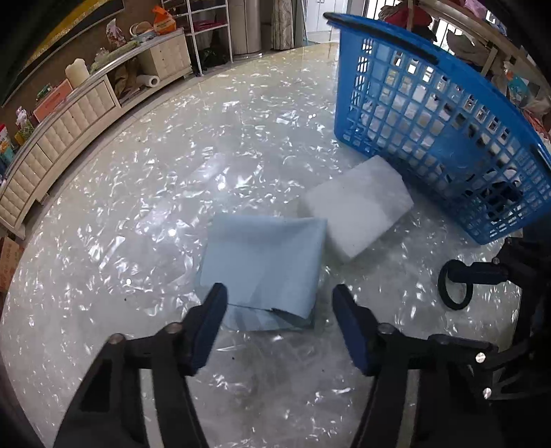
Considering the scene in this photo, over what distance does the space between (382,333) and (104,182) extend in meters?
0.28

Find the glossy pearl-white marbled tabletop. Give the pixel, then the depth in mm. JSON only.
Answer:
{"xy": [241, 145], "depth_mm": 195}

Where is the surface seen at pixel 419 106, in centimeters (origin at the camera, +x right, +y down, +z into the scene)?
(9.8, -8.7, 10.3)

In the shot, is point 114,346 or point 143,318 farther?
point 143,318

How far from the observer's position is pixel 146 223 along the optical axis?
15.6 centimetres

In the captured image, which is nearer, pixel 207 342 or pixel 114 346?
pixel 114 346

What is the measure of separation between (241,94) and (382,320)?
30.1cm

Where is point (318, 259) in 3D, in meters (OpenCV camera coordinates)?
(0.024, 0.017, 0.122)

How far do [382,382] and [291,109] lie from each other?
0.858ft

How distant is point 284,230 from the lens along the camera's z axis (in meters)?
0.13

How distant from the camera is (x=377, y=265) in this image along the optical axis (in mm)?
143

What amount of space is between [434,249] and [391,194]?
0.219 ft

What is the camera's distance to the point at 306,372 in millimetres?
112

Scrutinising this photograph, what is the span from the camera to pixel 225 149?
0.19 meters

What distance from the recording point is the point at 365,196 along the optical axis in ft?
0.47

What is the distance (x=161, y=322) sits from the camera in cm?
12.2

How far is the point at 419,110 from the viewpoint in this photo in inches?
4.12

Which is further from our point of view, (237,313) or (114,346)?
(237,313)
